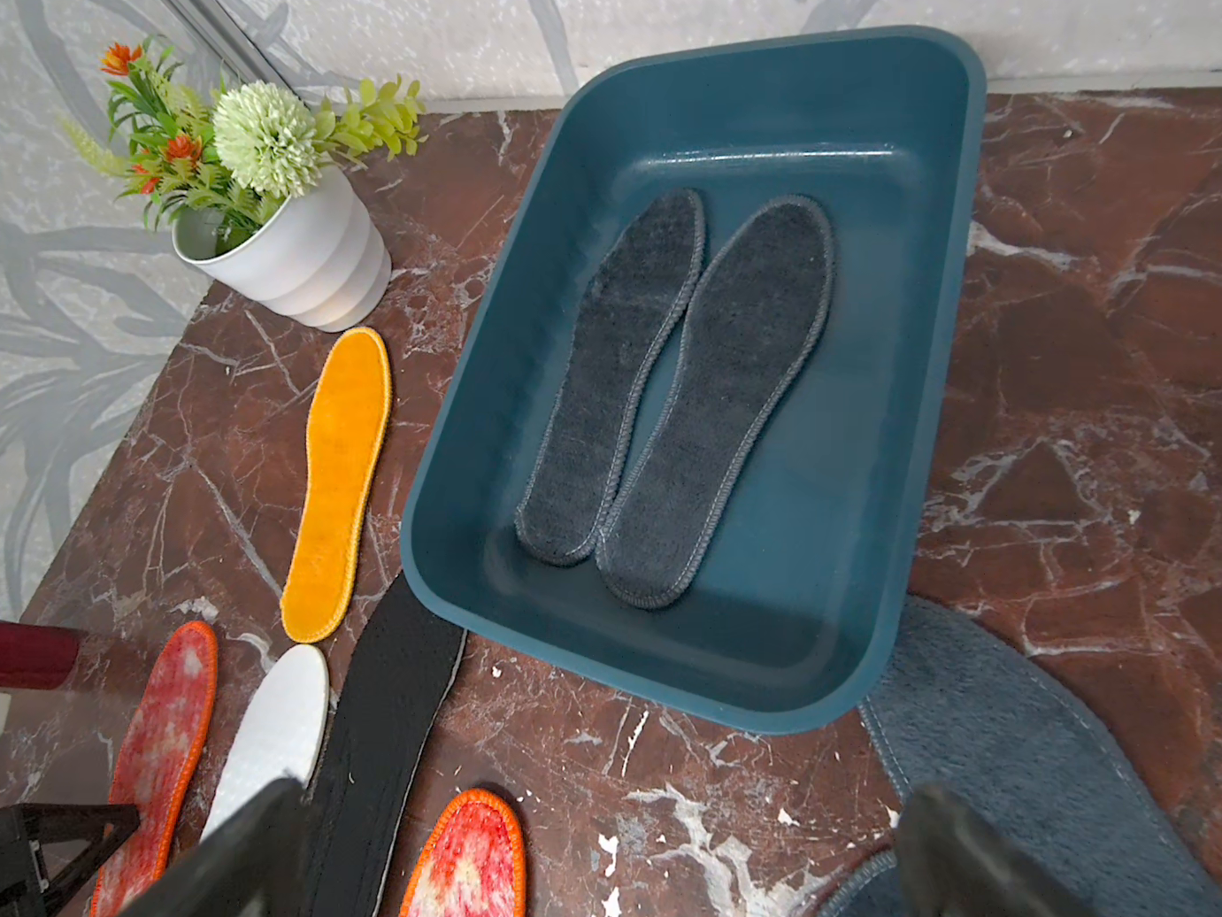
Query: Check the length of the dark grey felt insole at x=649, y=271. No need to be exact.
Result: Best guess, 10 in.
Query: the depth at the dark grey felt insole at x=649, y=271? No need to be exact.
Result: 16 in or so.
